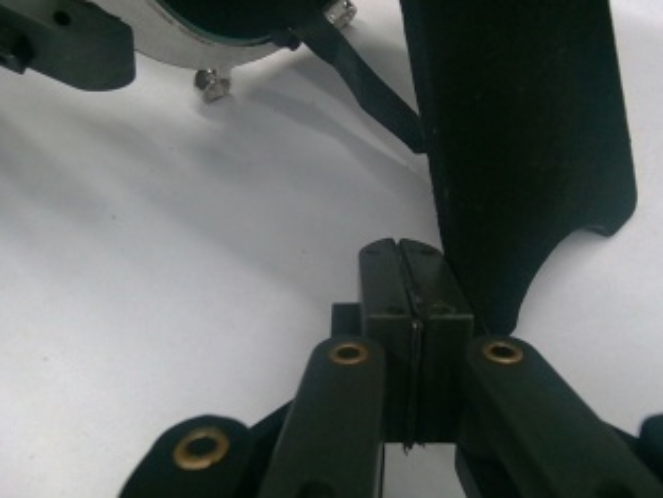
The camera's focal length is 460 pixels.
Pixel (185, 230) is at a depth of 13.4 cm.
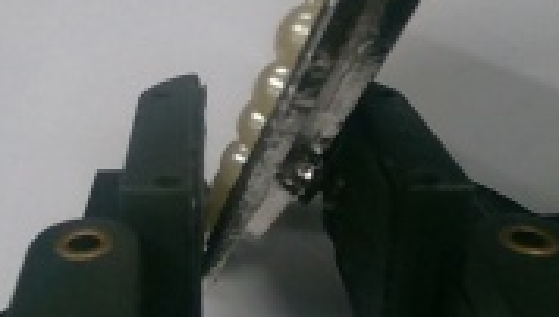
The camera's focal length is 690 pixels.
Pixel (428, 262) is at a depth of 7.8 cm.
